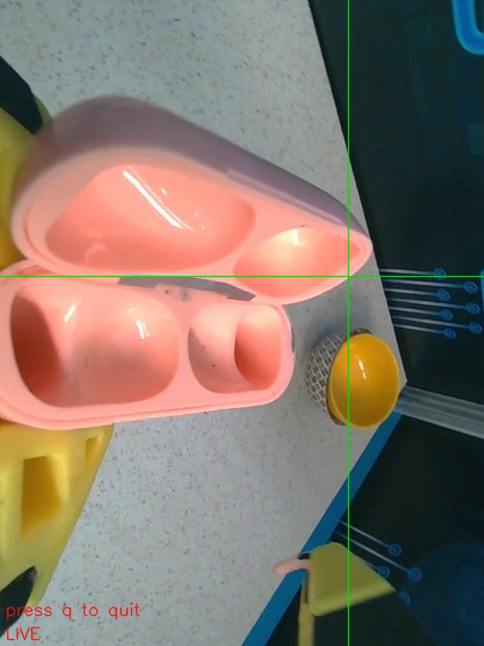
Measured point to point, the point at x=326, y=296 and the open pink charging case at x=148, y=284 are 21 inches apart.
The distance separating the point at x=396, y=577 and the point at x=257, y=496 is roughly 10 inches.
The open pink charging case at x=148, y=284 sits 3 inches from the camera.
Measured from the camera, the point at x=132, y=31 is 14 inches away.
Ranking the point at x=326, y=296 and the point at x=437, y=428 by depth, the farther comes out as the point at x=437, y=428.
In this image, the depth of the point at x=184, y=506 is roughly 18 inches.
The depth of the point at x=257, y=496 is 21 inches.
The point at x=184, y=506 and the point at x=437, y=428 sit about 20 inches from each other.
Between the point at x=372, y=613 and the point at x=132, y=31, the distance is 16 inches.
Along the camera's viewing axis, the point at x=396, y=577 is 25 inches out.
